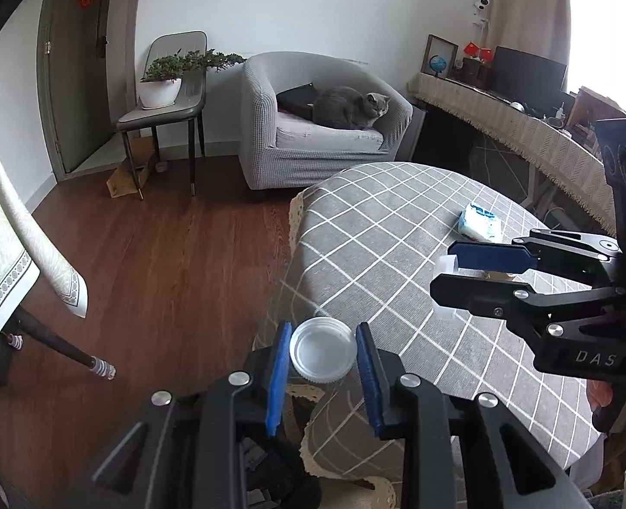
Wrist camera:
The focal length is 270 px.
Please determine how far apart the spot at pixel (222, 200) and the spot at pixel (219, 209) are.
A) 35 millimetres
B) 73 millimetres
B
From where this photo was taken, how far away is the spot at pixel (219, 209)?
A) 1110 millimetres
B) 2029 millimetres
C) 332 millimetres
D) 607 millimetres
A
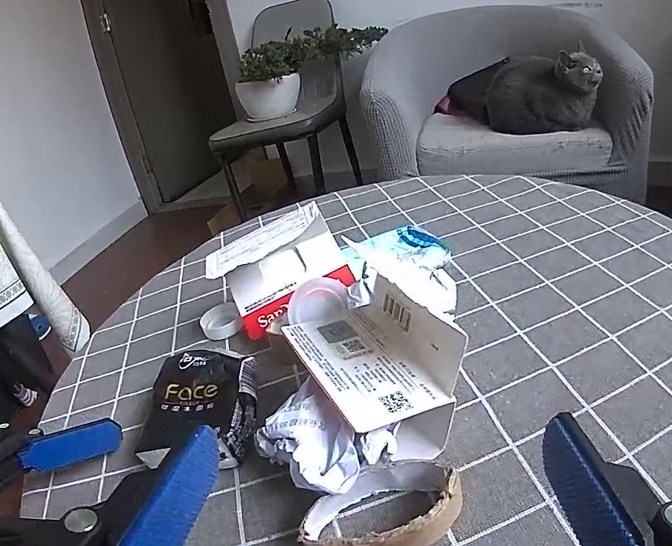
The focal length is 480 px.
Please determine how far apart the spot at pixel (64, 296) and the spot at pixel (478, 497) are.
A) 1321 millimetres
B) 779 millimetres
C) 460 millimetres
B
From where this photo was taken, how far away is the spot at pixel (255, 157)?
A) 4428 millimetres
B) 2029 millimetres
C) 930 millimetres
B
